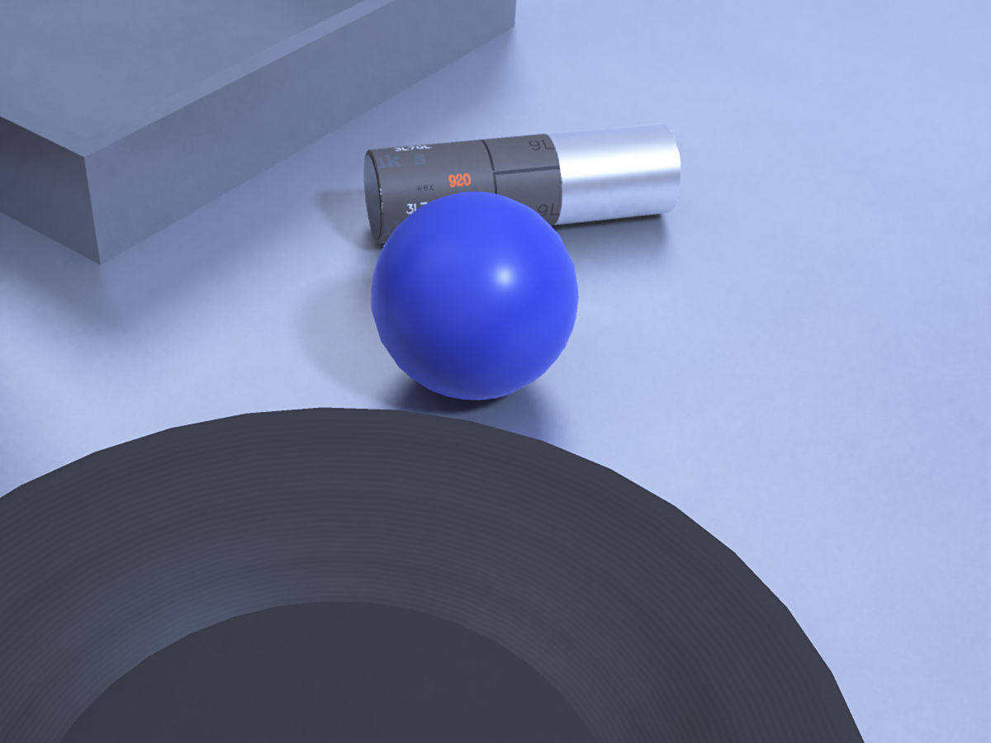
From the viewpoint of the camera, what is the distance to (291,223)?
1.051ft

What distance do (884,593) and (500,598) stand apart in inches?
2.69

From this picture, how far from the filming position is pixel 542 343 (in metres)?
0.256

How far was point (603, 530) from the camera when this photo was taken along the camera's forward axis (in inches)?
9.03

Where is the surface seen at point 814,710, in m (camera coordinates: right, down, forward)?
(0.046, 0.049, 0.201)

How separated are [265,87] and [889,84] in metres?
0.177

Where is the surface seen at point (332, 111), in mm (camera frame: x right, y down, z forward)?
(-41, -65, 350)

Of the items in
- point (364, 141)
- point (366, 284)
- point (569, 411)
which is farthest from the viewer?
point (364, 141)

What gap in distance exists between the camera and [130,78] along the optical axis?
363 millimetres

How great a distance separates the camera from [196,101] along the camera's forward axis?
0.308 m

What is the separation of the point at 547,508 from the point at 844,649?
0.054 metres

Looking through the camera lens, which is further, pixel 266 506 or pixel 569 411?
pixel 569 411

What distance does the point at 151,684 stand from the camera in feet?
0.699

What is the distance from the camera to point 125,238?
0.307 m

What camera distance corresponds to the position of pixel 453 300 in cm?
24.9

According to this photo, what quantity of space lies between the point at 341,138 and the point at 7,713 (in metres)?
0.187

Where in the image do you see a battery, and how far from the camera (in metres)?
(532, 174), 0.309 metres

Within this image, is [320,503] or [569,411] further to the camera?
[569,411]
